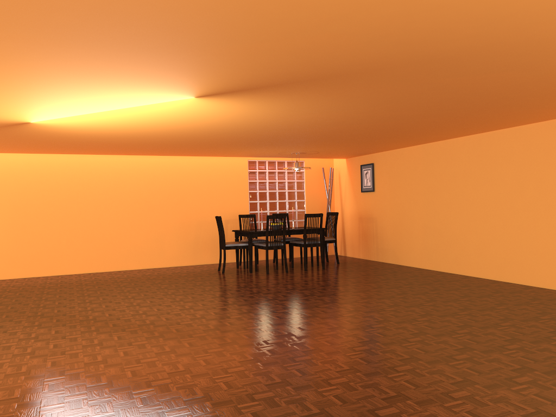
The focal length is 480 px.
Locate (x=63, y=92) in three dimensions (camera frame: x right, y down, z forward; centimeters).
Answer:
(-142, -77, 320)

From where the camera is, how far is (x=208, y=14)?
6.48 feet

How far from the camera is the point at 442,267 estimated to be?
6327 mm

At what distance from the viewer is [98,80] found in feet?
9.57

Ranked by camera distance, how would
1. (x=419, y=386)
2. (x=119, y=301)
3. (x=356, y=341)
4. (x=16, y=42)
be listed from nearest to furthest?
(x=16, y=42) → (x=419, y=386) → (x=356, y=341) → (x=119, y=301)

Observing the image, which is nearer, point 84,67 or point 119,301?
point 84,67

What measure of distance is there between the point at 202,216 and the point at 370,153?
2.89 meters

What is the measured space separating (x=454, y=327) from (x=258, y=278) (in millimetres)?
3044

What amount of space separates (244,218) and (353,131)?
9.45ft

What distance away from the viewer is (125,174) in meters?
7.36

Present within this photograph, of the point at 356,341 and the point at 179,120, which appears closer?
the point at 356,341

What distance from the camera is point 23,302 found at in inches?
196

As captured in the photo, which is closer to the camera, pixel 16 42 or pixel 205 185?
pixel 16 42

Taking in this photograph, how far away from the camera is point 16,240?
6.77m

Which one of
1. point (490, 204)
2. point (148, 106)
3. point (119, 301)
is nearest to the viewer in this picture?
point (148, 106)

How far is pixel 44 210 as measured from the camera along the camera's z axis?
6.92 m

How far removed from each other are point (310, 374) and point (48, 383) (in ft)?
4.64

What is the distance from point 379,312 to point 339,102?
177cm

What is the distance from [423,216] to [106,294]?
13.8 ft

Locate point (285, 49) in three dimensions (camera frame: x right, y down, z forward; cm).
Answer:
(4, -81, 243)

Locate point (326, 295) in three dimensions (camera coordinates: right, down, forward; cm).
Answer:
(50, 88, 491)

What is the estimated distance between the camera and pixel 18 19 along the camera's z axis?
6.45 ft

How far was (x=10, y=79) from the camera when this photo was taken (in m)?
2.85
